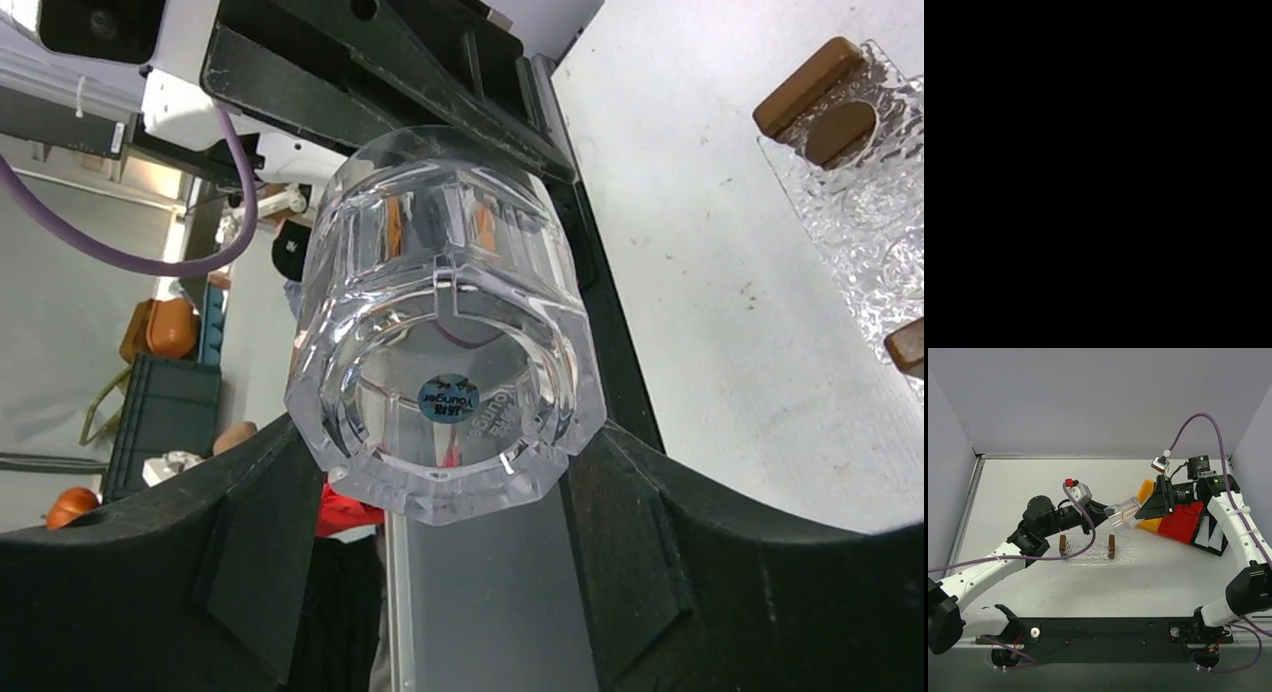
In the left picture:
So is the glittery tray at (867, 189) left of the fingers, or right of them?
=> right
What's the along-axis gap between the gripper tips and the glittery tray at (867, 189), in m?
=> 0.222
